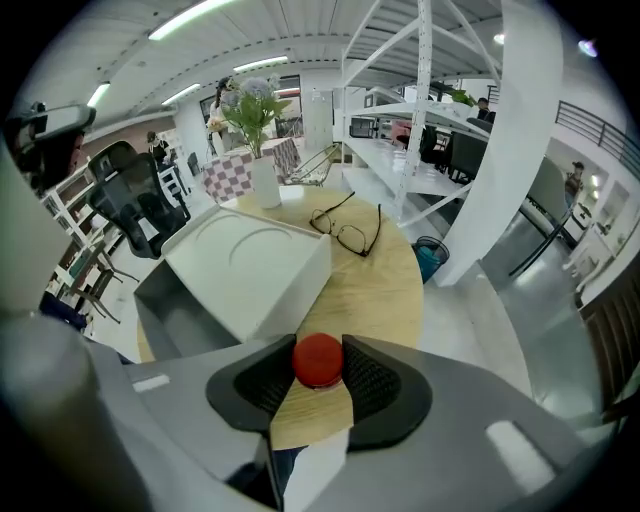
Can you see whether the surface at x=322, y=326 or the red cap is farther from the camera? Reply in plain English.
Of the surface at x=322, y=326 and the red cap, the camera is farther from the surface at x=322, y=326.
